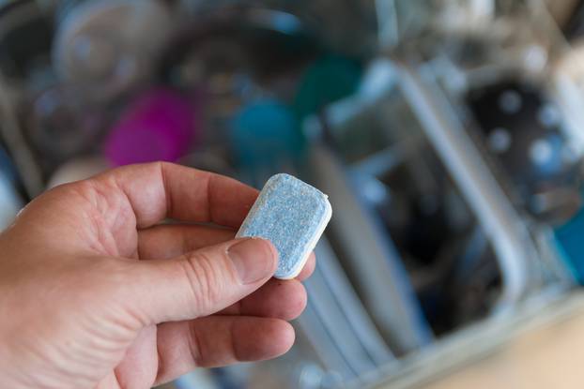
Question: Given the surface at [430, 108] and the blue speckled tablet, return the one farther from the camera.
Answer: The surface at [430, 108]

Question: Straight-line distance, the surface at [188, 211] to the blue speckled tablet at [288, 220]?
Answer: 6.1 cm

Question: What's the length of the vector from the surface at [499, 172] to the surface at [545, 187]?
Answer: 3.0 cm

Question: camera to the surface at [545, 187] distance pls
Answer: 48.6 cm

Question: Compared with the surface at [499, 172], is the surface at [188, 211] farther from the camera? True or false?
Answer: False

